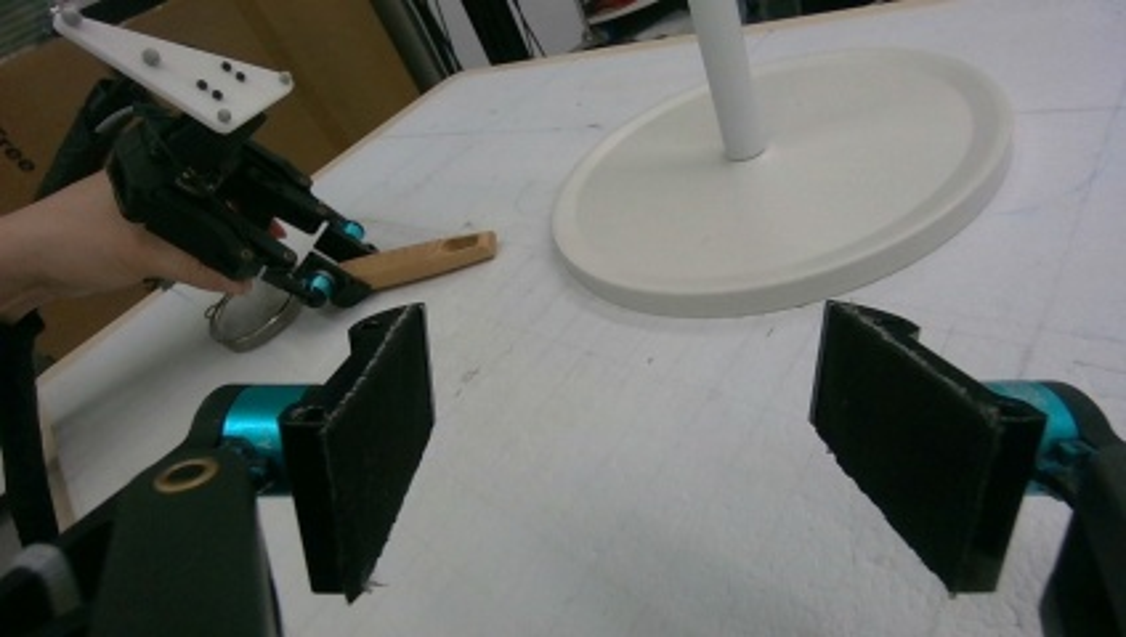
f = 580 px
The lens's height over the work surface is 0.154 m.
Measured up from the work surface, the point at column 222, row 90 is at 0.132 m.
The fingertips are 0.080 m off the work surface.
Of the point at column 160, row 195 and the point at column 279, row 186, the point at column 160, row 195 is higher.
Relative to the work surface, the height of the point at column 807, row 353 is 0.000 m.
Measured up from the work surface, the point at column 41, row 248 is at 0.106 m.
